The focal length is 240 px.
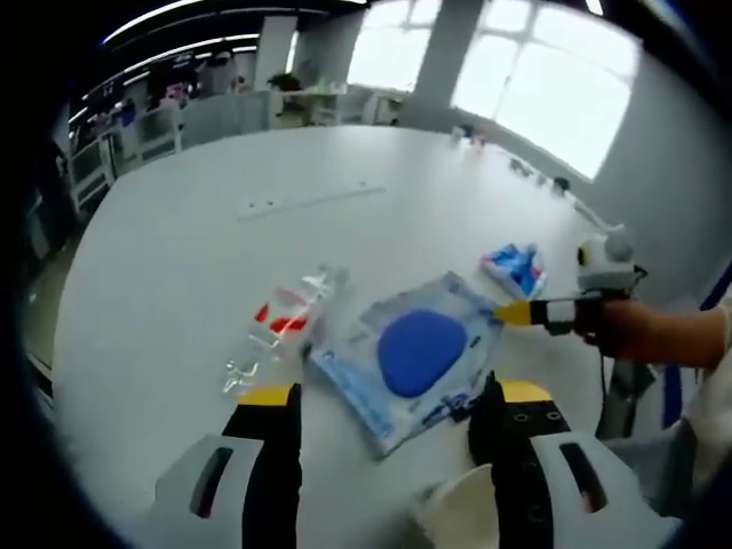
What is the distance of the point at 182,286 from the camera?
0.220 m

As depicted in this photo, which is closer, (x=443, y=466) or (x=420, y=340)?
(x=443, y=466)

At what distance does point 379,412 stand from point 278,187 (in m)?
0.424

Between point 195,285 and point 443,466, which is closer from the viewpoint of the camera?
point 443,466

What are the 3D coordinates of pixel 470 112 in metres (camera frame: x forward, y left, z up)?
(2.024, -0.873, 1.808)

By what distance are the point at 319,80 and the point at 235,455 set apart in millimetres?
3953

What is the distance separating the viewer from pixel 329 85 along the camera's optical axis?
2434 mm

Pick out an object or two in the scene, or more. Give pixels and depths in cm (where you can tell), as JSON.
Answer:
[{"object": "white paper cup", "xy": [458, 520]}, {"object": "white round bench", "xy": [206, 263], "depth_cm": 25.3}]

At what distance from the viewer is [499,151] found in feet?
4.463

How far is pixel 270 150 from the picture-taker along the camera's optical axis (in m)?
0.544

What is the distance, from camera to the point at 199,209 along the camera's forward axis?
1.055ft

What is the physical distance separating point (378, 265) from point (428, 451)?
229mm

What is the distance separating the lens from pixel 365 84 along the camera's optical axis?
292.4 centimetres

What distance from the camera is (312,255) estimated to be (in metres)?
0.306

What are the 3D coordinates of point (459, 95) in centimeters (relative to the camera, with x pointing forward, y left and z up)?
(202.8, -78.2, 207.2)

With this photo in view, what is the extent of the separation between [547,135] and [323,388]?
98.05 inches

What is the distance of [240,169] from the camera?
0.442 meters
